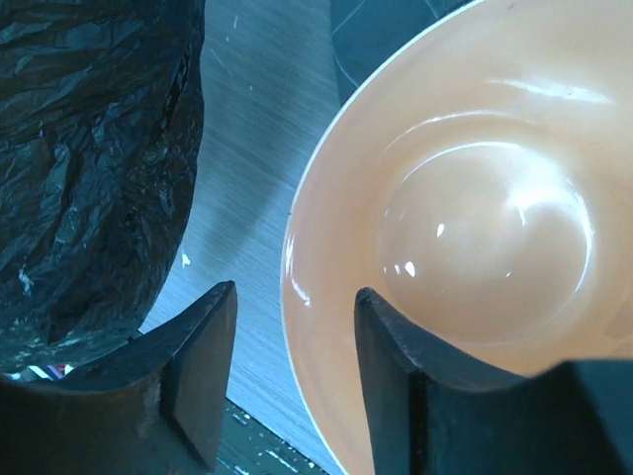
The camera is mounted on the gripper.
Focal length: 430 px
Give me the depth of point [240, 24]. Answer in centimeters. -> 42.1cm.
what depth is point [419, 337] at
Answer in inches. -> About 3.8in.
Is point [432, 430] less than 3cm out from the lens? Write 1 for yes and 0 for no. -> 0
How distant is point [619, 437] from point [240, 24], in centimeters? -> Best guess: 45.9cm.
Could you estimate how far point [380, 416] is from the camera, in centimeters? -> Its depth is about 10.7cm.
